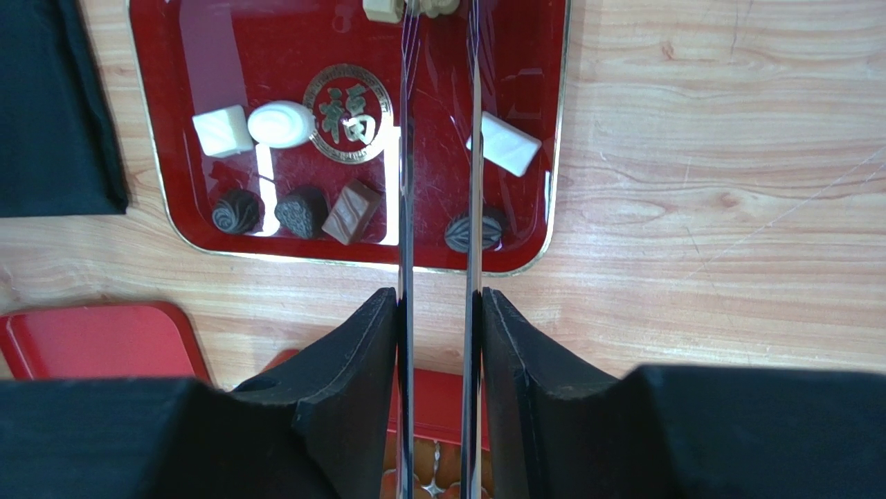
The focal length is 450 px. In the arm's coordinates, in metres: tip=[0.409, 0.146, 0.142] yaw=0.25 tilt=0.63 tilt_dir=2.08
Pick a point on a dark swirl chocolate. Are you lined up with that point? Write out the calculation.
Dark swirl chocolate: at (235, 213)
Spot straight below the gripper: (477, 221)
Gap right in the image ≈ -0.154 m
Gap up in the image ≈ 0.002 m
Image right, in the arm's axes = (cos(yaw), sin(yaw)) = (cos(0.25), sin(0.25)) = (0.969, 0.247)
Image up, in the arm's axes = (-sin(yaw), cos(yaw)) = (-0.247, 0.969)
Move = gap right × image right + gap up × image up = -0.154 × (0.969, 0.247) + 0.002 × (-0.247, 0.969) = (-0.150, -0.036) m
Goal = tip + move = (0.409, 0.146) + (-0.150, -0.036) = (0.259, 0.110) m
Distance to move = √((-0.150)² + (-0.036)²) = 0.154 m
Lined up (within 0.02 m)? 0.154 ≥ 0.02, so no
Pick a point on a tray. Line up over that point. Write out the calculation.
Tray: at (232, 53)
Spot straight below the gripper: (477, 221)
Gap right in the image ≈ -0.145 m
Gap up in the image ≈ 0.098 m
Image right, in the arm's axes = (cos(yaw), sin(yaw)) = (cos(0.25), sin(0.25)) = (0.969, 0.247)
Image up, in the arm's axes = (-sin(yaw), cos(yaw)) = (-0.247, 0.969)
Move = gap right × image right + gap up × image up = -0.145 × (0.969, 0.247) + 0.098 × (-0.247, 0.969) = (-0.165, 0.059) m
Goal = tip + move = (0.409, 0.146) + (-0.165, 0.059) = (0.244, 0.205) m
Distance to move = √((-0.165)² + 0.059²) = 0.175 m
Lined up to begin with (within 0.02 m)? 0.175 ≥ 0.02, so no
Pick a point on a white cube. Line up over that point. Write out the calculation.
White cube: at (223, 132)
Spot straight below the gripper: (477, 221)
Gap right in the image ≈ -0.152 m
Gap up in the image ≈ 0.053 m
Image right, in the arm's axes = (cos(yaw), sin(yaw)) = (cos(0.25), sin(0.25)) = (0.969, 0.247)
Image up, in the arm's axes = (-sin(yaw), cos(yaw)) = (-0.247, 0.969)
Move = gap right × image right + gap up × image up = -0.152 × (0.969, 0.247) + 0.053 × (-0.247, 0.969) = (-0.160, 0.014) m
Goal = tip + move = (0.409, 0.146) + (-0.160, 0.014) = (0.249, 0.160) m
Distance to move = √((-0.160)² + 0.014²) = 0.161 m
Lined up to begin with (within 0.02 m)? 0.161 ≥ 0.02, so no
